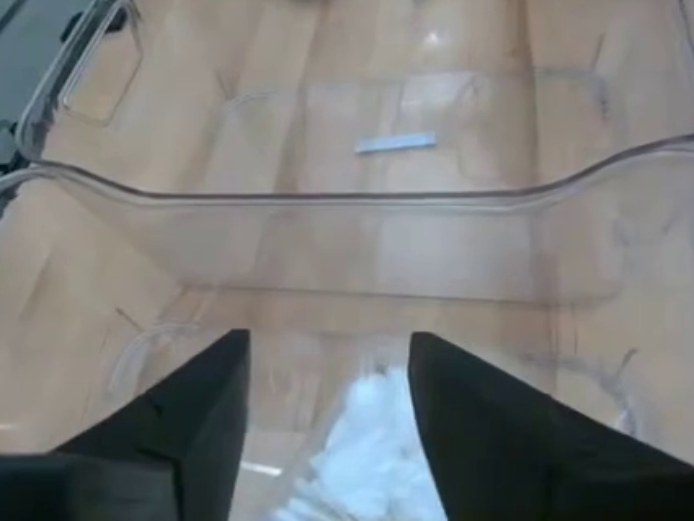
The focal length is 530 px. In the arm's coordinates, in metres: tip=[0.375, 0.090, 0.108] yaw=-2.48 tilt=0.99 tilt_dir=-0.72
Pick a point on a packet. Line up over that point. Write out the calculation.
Packet: at (368, 451)
Where the gripper would land: (394, 463)
Gap right in the picture ≈ -0.008 m
Gap up in the picture ≈ 0.004 m
Picture right, in the arm's axes = (cos(yaw), sin(yaw)) = (cos(-2.48), sin(-2.48)) = (-0.789, -0.614)
Picture up, in the arm's axes = (-sin(yaw), cos(yaw)) = (0.614, -0.789)
Move = gap right × picture right + gap up × picture up = -0.008 × (-0.789, -0.614) + 0.004 × (0.614, -0.789) = (0.009, 0.002) m
Goal = tip + move = (0.375, 0.090) + (0.009, 0.002) = (0.384, 0.092) m
Distance to move = √(0.009² + 0.002²) = 0.009 m
Lined up before the move (within 0.02 m)? 0.009 < 0.02, so yes
